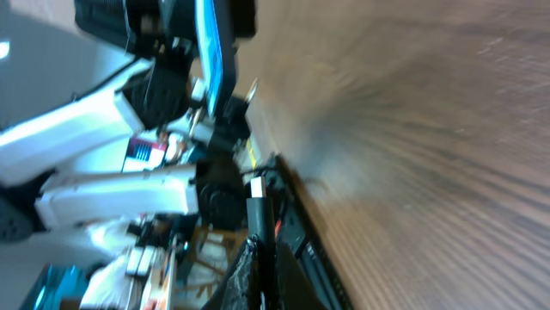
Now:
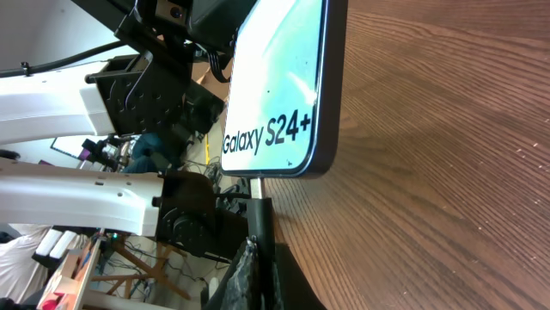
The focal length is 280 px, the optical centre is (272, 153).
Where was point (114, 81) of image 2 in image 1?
[134, 88]
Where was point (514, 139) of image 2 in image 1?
[478, 43]
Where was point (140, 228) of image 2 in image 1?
[185, 207]
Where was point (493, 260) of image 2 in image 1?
[472, 154]
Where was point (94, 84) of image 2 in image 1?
[121, 95]
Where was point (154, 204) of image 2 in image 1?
[190, 183]
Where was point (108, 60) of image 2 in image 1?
[129, 75]
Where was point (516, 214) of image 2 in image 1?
[486, 109]
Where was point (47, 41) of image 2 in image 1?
hidden
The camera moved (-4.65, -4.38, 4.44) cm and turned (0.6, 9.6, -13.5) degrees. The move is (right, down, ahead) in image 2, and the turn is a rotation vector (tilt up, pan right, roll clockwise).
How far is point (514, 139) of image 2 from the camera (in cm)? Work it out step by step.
Same point in image 1: (478, 43)
Lens distortion: small
Corrected for the turn = (478, 43) rotated by (-0.6, -9.6, 13.5) degrees = (430, 98)
Disparity in x = 430 − 514 = -84 px
Pixels from centre = 430 − 272 = 158 px
Depth = (focal length × move right − pixels from centre × move ahead) ÷ disparity = (280 × (-4.65) − 158 × 4.44) ÷ (-84) = (-1302 − 701.52) ÷ (-84) = -2003.52 ÷ (-84) = 23.9 cm
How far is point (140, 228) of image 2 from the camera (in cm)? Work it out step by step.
Same point in image 1: (185, 207)
Lens distortion: small
Corrected for the turn = (185, 207) rotated by (-0.6, -9.6, 13.5) degrees = (119, 185)
Disparity in y = 185 − 228 = -43 px
Pixels from centre = 185 − 153 = 32 px
Depth = (focal length × move down − pixels from centre × move ahead) ÷ disparity = (280 × (-4.38) − 32 × 4.44) ÷ (-43) = (-1226.4 − 142.08) ÷ (-43) = -1368.48 ÷ (-43) = 31.8 cm
